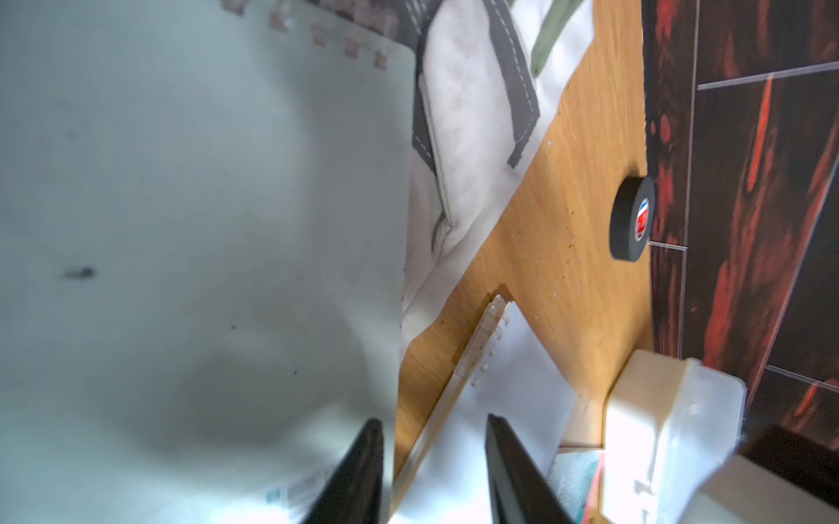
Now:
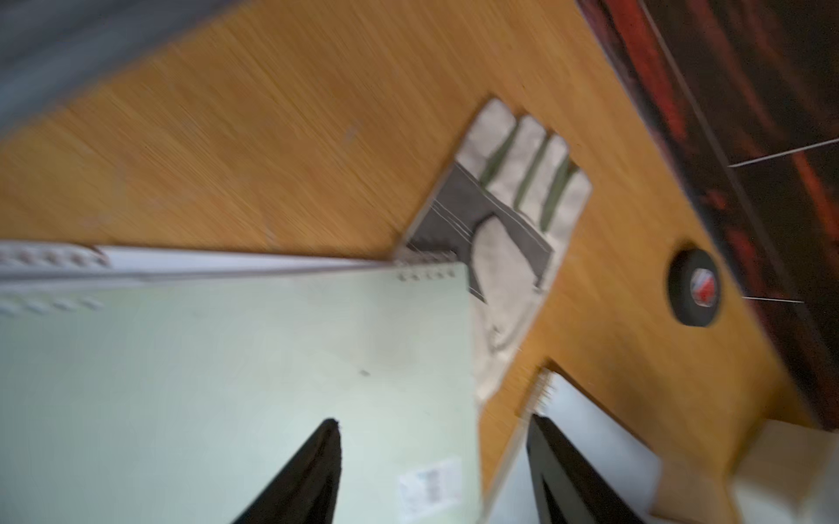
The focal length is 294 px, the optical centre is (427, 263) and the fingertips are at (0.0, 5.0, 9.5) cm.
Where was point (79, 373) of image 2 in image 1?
out of view
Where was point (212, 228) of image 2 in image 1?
out of view
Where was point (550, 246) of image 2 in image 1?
[537, 103]
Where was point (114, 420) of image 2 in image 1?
out of view
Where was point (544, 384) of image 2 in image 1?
[496, 317]
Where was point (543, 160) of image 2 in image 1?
out of view
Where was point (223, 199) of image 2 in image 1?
out of view
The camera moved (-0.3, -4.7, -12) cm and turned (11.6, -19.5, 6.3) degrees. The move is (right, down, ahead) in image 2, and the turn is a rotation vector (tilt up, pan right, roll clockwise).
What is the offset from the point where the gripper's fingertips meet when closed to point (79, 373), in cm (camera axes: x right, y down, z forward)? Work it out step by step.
Match in image 1: out of view, so can't triangulate
Depth by eye ≈ 14.7 cm
Right of the camera ≈ -17.5 cm
Down from the camera ≈ 5.1 cm
Offset = (right, down, depth) − fingertips = (-17.5, 5.1, 14.7) − (0.0, 5.0, 9.5) = (-17.5, 0.1, 5.2) cm
Between the fingers? no
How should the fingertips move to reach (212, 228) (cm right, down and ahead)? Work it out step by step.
Match in image 1: out of view, so can't triangulate
Depth by eye ≈ 17.3 cm
Right of the camera = (x − centre x) × depth ÷ focal length = (212 − 427) × 17.3 ÷ 294 = -12.7 cm
Down from the camera = (y − centre y) × depth ÷ focal length = (228 − 263) × 17.3 ÷ 294 = -2.1 cm
Offset = (right, down, depth) − fingertips = (-12.7, -2.1, 17.3) − (0.0, 5.0, 9.5) = (-12.7, -7.1, 7.8) cm
Between the fingers? no
